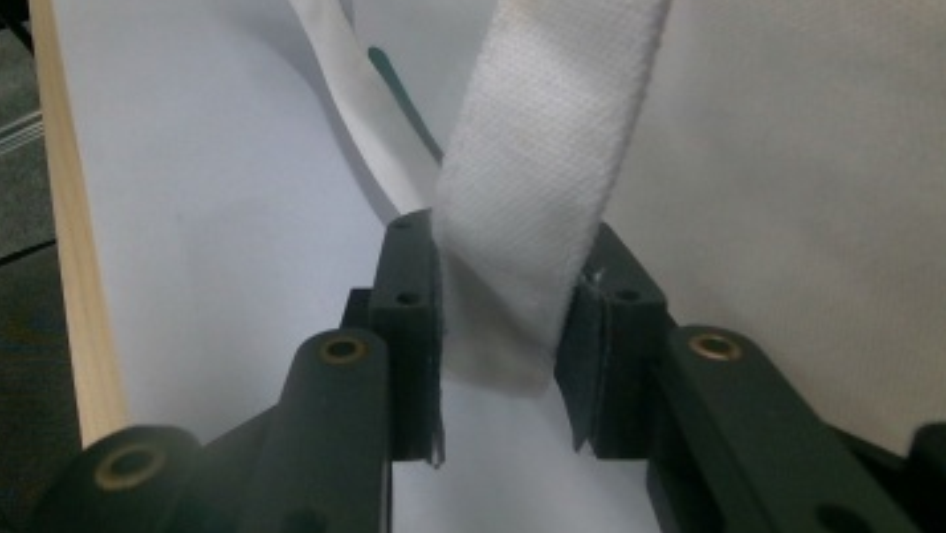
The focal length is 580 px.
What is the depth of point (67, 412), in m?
0.326
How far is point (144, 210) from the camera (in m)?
0.251
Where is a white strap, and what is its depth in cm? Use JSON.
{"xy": [571, 104], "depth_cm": 7.7}
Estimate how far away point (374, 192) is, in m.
0.239
